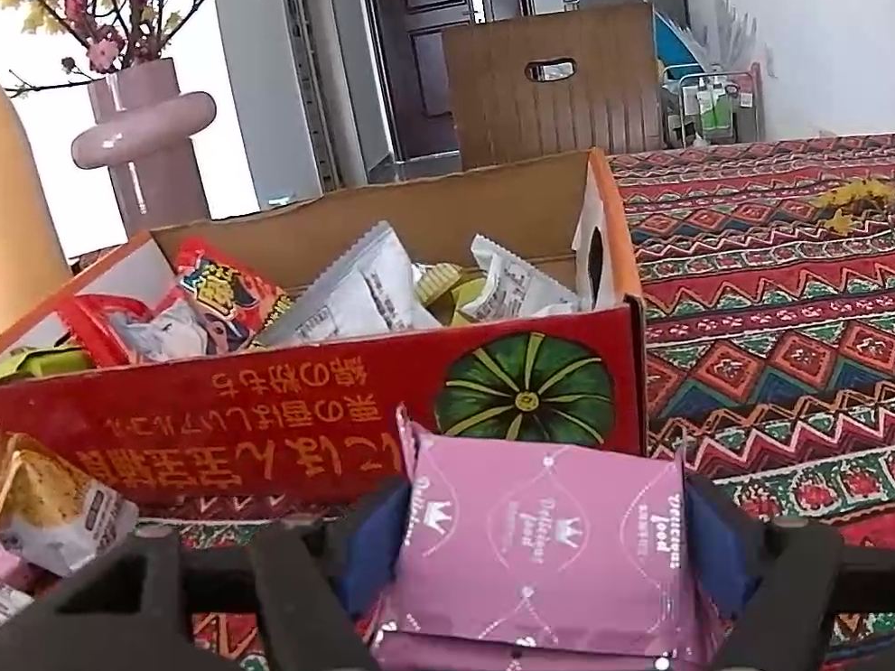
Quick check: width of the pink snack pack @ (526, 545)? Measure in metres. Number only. 0.049
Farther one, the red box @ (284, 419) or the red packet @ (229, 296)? red packet
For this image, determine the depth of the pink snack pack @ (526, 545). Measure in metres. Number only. 0.110
